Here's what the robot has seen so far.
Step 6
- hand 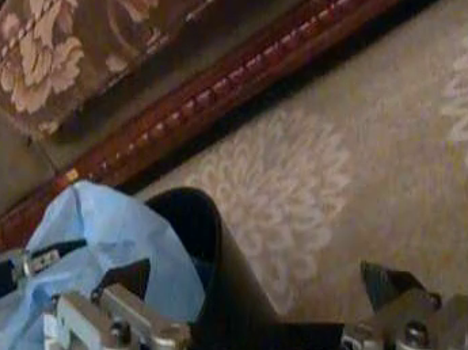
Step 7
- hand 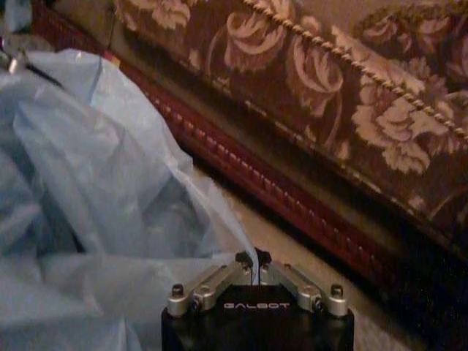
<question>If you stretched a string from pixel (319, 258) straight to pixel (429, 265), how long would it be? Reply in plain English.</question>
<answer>The distance is about 29.9 cm.</answer>
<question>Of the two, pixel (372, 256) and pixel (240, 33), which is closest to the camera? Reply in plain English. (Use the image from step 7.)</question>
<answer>I'd say pixel (240, 33).</answer>
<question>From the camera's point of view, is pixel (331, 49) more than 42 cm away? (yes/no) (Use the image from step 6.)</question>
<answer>yes</answer>
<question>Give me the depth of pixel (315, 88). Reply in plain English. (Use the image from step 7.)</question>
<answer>I'd estimate 53.8 cm.</answer>
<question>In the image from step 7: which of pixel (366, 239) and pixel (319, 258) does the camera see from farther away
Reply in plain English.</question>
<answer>Pixel (319, 258) is further.</answer>
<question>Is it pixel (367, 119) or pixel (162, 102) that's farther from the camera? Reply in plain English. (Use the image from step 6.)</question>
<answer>Farther: pixel (162, 102)</answer>
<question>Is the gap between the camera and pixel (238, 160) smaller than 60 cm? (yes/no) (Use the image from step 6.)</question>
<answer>no</answer>
